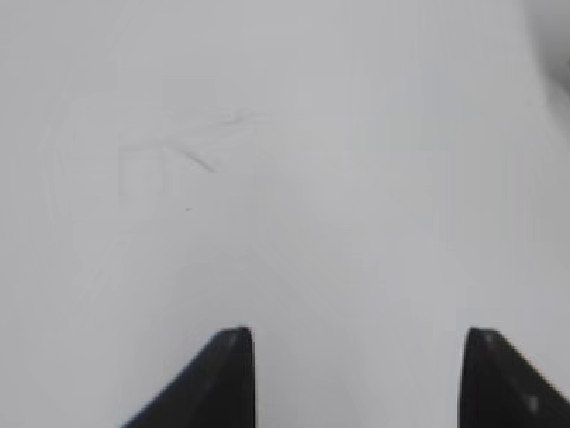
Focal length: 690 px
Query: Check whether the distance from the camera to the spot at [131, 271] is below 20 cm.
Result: no
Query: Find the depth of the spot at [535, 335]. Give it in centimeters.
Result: approx. 35.3 cm
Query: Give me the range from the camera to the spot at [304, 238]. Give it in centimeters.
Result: approx. 40.0 cm
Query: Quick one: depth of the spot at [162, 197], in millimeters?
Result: approx. 427 mm
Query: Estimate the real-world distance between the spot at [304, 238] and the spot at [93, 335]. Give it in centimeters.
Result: approx. 12.5 cm
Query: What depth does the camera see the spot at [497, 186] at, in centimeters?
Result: approx. 40.1 cm
